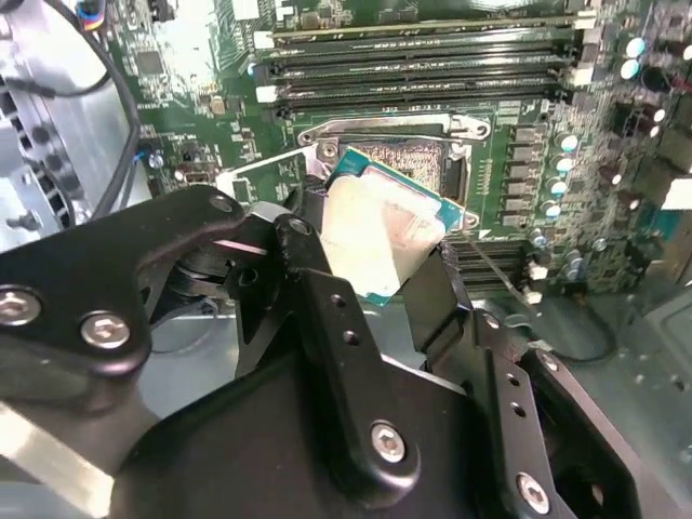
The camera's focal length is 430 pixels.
The additional distance from the camera to the surface at x=268, y=242, beyond the surface at x=145, y=249, is 3.3 centimetres.
The additional distance from the camera to the surface at x=376, y=120, beyond the surface at x=361, y=399, is 16.0 centimetres.
The additional distance from the camera to the surface at x=480, y=243, beyond the surface at x=294, y=203, is 13.2 centimetres.
The surface at x=294, y=203 and the surface at x=480, y=243 are 16.7 centimetres apart.
The surface at x=156, y=231 appears at a camera distance of 8.3 centimetres.
A string stretched from the surface at x=145, y=249 to the surface at x=156, y=231 would measure 0.7 centimetres.
